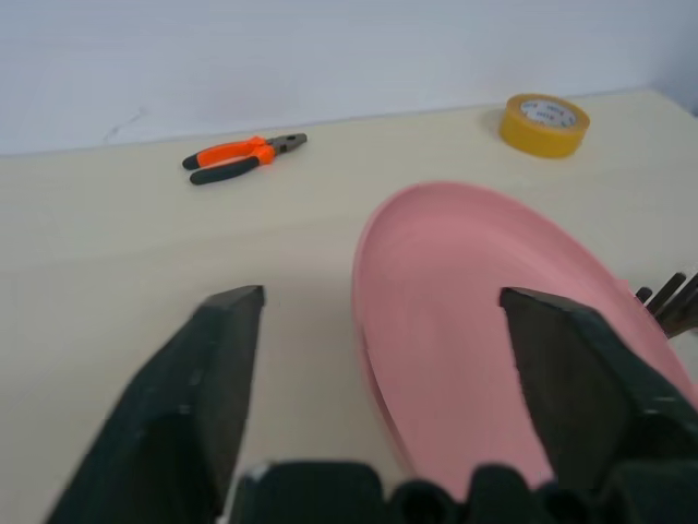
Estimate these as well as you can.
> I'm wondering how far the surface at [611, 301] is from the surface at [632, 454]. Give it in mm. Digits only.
234
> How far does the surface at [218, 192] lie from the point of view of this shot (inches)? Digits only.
18.3
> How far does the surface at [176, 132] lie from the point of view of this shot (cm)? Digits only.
52.7
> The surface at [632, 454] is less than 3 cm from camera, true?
no
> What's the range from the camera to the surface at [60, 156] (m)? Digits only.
0.494
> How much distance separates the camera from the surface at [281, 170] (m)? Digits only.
0.498
